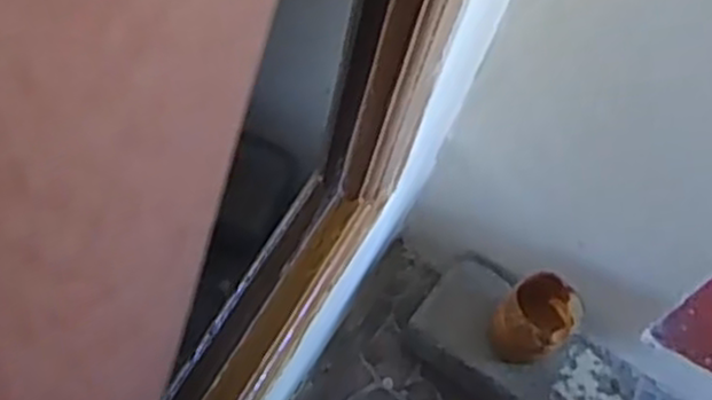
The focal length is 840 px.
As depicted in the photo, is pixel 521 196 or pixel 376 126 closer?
pixel 376 126

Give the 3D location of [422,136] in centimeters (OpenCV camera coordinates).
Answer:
(5.9, -5.8, 78.6)

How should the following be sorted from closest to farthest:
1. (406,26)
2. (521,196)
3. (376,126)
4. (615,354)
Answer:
(406,26)
(376,126)
(521,196)
(615,354)

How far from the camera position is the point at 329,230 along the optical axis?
1.891 feet

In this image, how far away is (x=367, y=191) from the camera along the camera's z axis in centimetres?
58.9

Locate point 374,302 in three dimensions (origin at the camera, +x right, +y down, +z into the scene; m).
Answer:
(0.017, 0.108, 0.909)

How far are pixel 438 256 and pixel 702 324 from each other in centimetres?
26.2

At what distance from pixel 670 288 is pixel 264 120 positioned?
1.390ft

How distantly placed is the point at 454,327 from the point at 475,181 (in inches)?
5.80

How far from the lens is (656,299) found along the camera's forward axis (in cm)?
81.7

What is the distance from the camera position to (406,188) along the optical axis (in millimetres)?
832

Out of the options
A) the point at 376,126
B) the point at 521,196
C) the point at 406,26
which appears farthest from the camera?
the point at 521,196

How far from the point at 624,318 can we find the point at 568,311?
0.07 metres

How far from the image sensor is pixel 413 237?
924mm

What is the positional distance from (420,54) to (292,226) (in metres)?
0.17

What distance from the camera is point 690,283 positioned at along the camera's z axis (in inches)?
30.65

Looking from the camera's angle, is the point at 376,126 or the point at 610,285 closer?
the point at 376,126

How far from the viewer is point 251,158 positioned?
0.92 metres

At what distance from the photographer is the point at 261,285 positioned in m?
0.55

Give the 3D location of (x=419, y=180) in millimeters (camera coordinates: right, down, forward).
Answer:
(59, -19, 828)

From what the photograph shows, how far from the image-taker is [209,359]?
1.695 ft

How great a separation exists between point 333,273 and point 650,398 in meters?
0.47

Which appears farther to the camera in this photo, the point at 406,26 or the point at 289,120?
the point at 289,120
